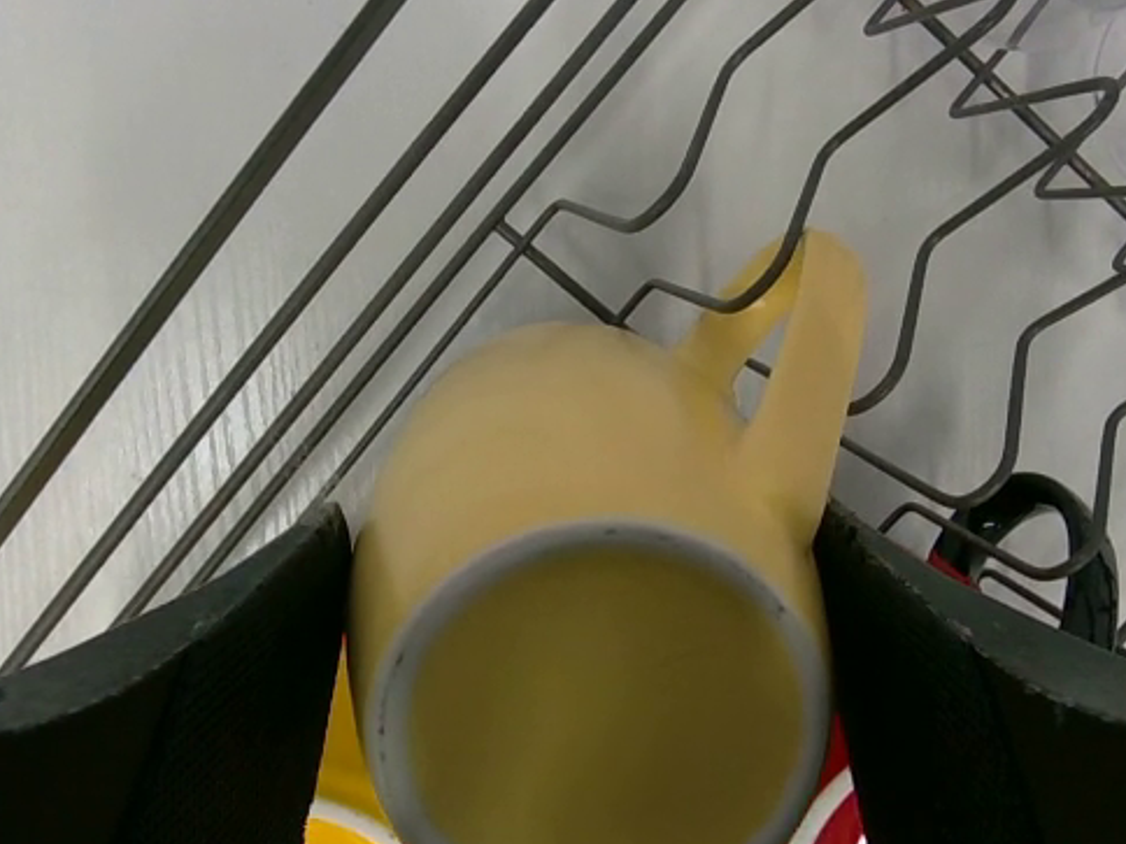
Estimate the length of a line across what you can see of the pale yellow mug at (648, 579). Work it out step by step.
Real span ≈ 6.2 cm
Edges: (357, 555), (819, 594)
Apparent span = √((819 - 357)² + (594 - 555)²) = 464 px
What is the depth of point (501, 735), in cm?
11.1
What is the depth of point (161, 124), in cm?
23.8
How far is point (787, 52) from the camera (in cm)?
24.5
